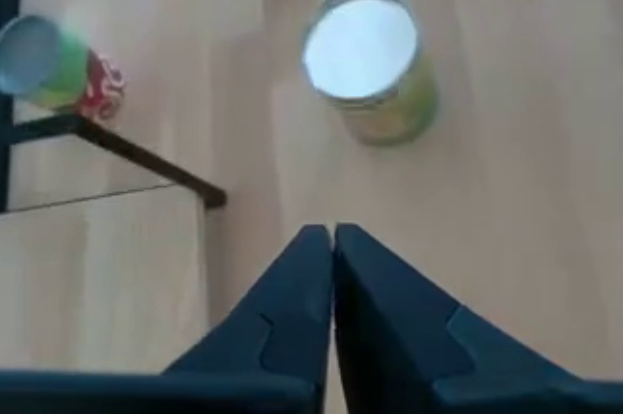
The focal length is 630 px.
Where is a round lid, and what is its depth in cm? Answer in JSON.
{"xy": [360, 49], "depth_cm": 35.0}
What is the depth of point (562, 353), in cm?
35.5
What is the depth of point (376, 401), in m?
0.07
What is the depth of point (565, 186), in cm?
37.9
